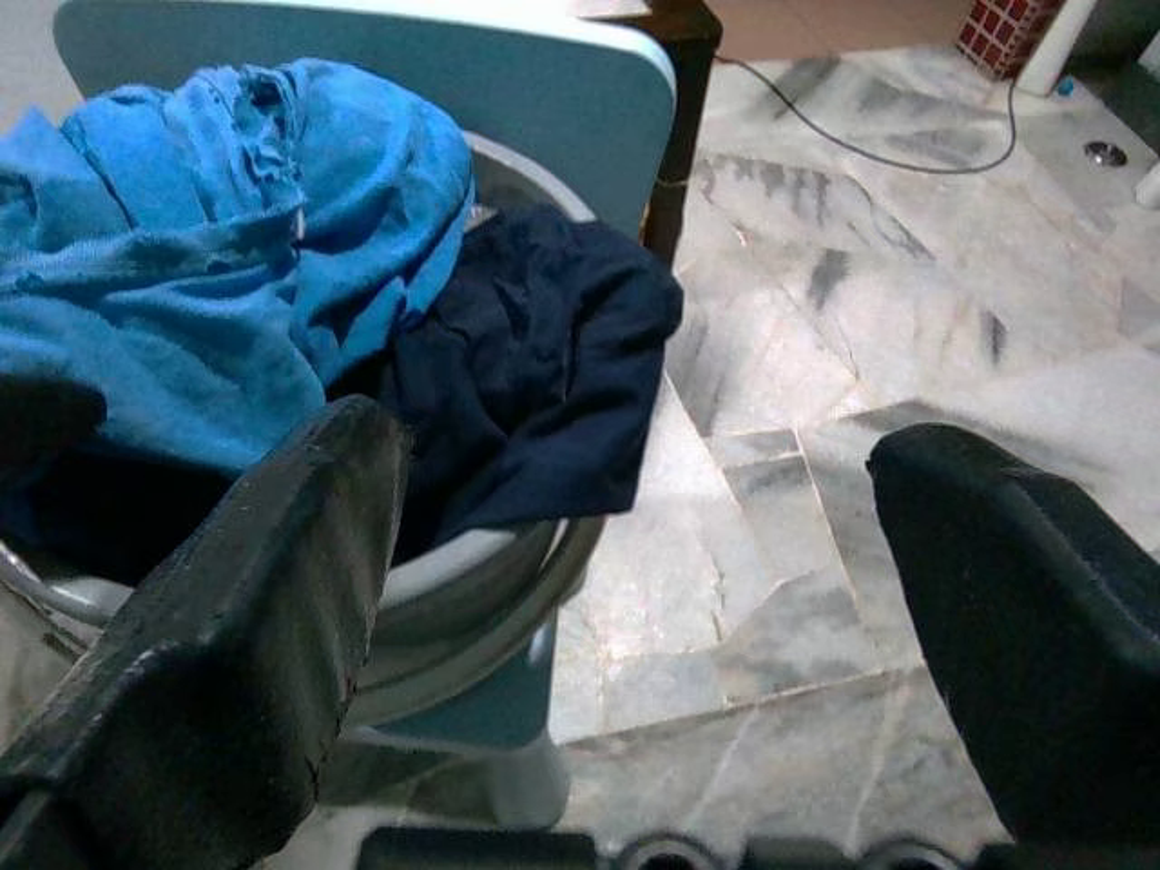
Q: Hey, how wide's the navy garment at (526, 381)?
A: 12.5cm
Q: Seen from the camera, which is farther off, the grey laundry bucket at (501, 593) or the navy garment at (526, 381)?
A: the grey laundry bucket
